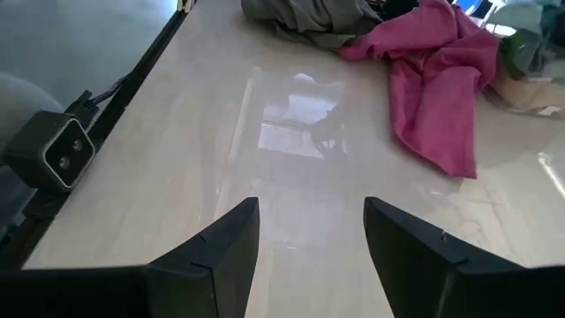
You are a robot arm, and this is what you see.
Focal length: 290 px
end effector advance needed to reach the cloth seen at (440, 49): 353 mm
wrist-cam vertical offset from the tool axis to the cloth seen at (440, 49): up: 60 mm
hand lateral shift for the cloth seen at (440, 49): right: 214 mm
